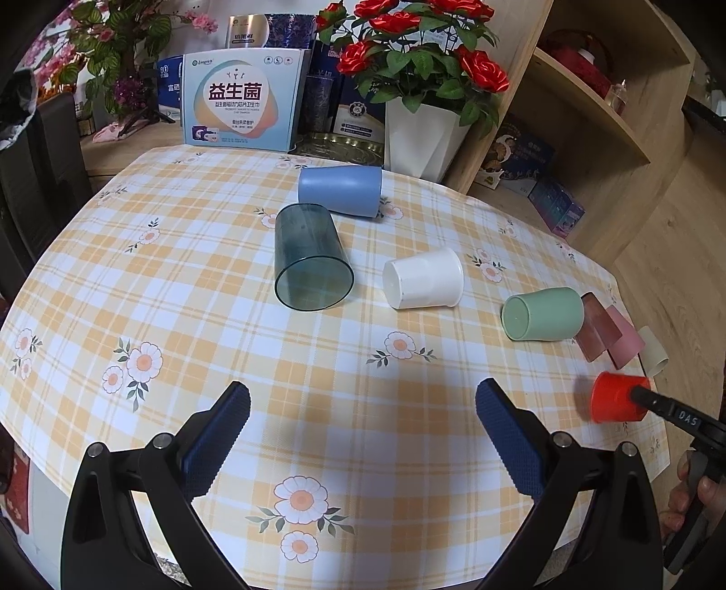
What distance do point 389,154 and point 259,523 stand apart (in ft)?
1.941

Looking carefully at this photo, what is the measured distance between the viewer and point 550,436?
2.59 inches

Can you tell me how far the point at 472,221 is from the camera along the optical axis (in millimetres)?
466

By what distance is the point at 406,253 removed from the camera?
0.360 m

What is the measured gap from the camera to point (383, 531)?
0.159 metres

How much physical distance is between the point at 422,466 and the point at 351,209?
308 millimetres

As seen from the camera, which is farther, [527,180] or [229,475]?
[527,180]

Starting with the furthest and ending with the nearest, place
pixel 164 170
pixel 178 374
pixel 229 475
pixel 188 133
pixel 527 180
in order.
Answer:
pixel 527 180 > pixel 188 133 > pixel 164 170 > pixel 178 374 > pixel 229 475

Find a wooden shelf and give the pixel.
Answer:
[590, 113]

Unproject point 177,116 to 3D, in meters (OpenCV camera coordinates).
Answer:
(-0.582, -0.584, 0.592)

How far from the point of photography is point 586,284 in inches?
18.96

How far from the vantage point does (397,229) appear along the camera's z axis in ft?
1.277

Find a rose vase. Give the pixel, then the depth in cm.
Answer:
(424, 132), 41.3 cm

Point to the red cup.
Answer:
(614, 397)

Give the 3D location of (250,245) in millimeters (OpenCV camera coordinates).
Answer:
(-129, -65, 303)

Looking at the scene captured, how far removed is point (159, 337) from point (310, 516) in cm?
20.0

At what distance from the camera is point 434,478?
194 millimetres

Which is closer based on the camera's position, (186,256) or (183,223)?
(186,256)

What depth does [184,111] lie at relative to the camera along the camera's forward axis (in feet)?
1.401

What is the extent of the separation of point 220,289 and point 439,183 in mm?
469
